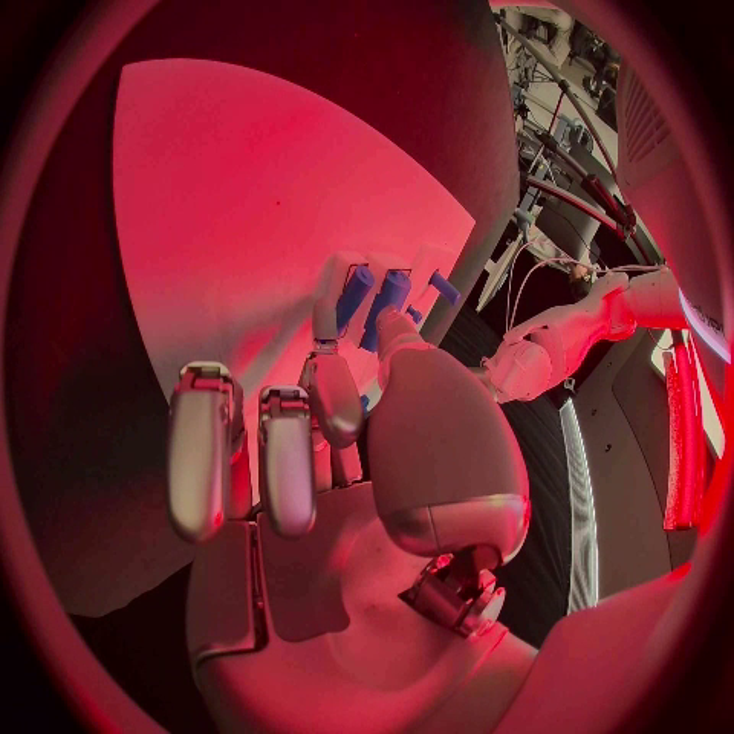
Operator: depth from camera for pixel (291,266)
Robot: 0.107m.
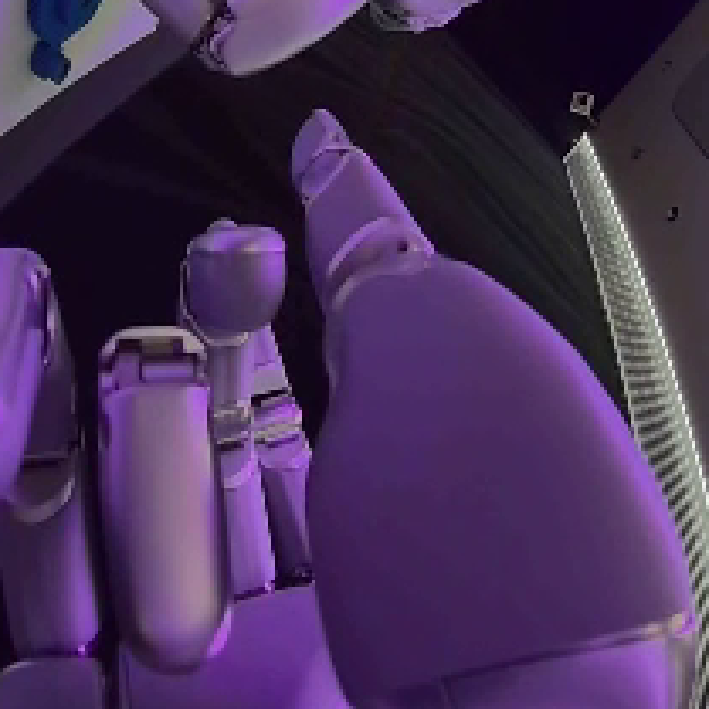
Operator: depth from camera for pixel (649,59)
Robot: 2.680m.
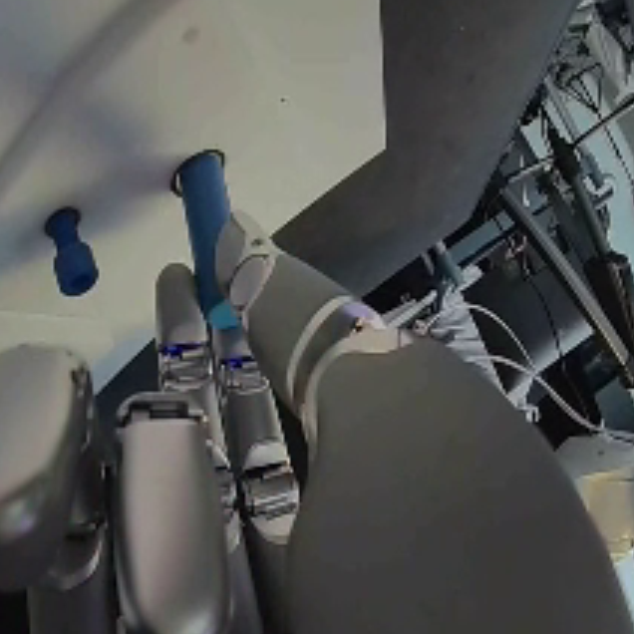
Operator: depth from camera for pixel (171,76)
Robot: 0.108m.
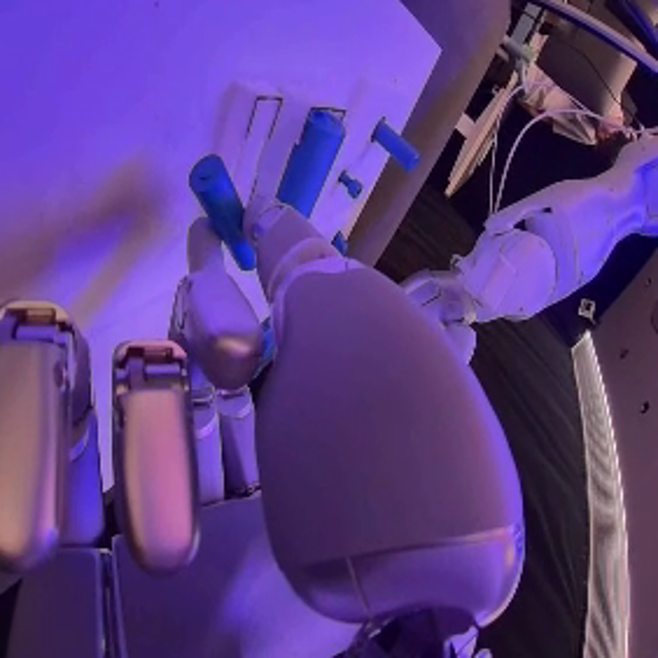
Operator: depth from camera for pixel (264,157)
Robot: 0.149m.
